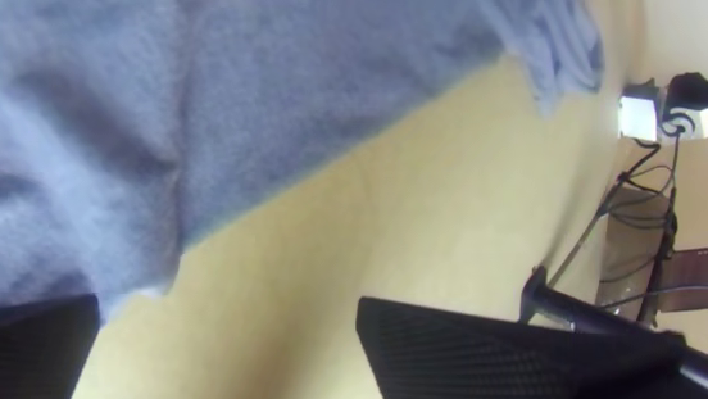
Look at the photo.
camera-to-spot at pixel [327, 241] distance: 22.0 cm
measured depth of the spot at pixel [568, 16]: 36.0 cm
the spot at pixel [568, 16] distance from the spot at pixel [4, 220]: 44.8 cm
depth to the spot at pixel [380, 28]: 21.4 cm
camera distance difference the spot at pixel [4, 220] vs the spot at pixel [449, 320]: 3.8 cm
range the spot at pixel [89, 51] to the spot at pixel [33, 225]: 6.7 cm
